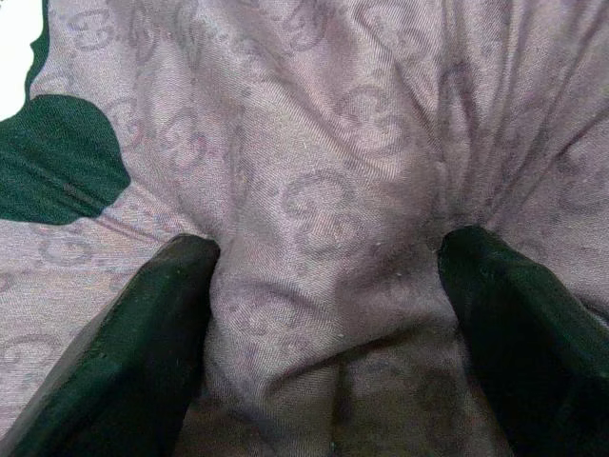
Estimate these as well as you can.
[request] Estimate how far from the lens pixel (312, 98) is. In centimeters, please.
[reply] 7.9
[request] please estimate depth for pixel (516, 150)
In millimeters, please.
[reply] 94
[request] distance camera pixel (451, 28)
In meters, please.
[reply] 0.084
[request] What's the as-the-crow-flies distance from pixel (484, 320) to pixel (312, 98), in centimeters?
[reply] 5.8
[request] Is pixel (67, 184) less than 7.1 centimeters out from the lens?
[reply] nope
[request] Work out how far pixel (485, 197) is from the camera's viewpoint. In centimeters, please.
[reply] 9.7
